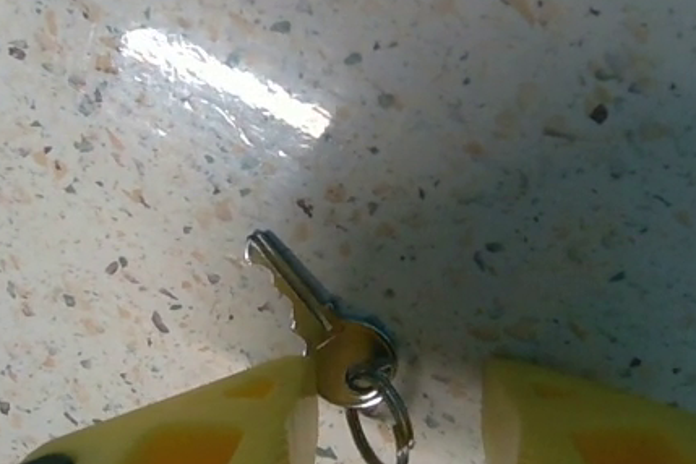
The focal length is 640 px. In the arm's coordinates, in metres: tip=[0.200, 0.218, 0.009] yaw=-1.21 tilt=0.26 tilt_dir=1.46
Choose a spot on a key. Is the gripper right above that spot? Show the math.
Key: at (346, 346)
Where the gripper would land: (400, 384)
Offset right in the image ≈ -0.008 m
Offset up in the image ≈ 0.005 m
Image right, in the arm's axes = (cos(yaw), sin(yaw)) = (cos(-1.21), sin(-1.21)) = (0.353, -0.936)
Image up, in the arm's axes = (-sin(yaw), cos(yaw)) = (0.936, 0.353)
Move = offset right * image right + offset up * image up = -0.008 * (0.353, -0.936) + 0.005 * (0.936, 0.353) = (0.002, 0.009) m
New position = tip + move = (0.200, 0.218) + (0.002, 0.009) = (0.202, 0.227) m
Distance to move = sqrt(0.002^2 + 0.009^2) = 0.009 m
Lined up (within 0.02 m)? 0.009 < 0.02, so yes
